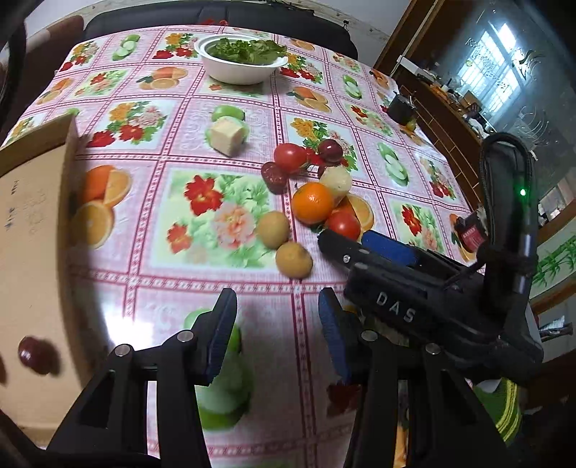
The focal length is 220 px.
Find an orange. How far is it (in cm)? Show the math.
Location: (313, 202)
Endpoints: (298, 220), (325, 187)
Apparent span = √((325 - 298)² + (220 - 187)²) = 43 px
Physical span ≈ 3.6 cm
Depth = focal length × physical span / apparent span = 220 × 3.6 / 43 = 18.4 cm
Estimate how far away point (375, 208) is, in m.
0.236
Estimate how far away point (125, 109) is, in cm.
20.3
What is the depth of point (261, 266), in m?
0.167
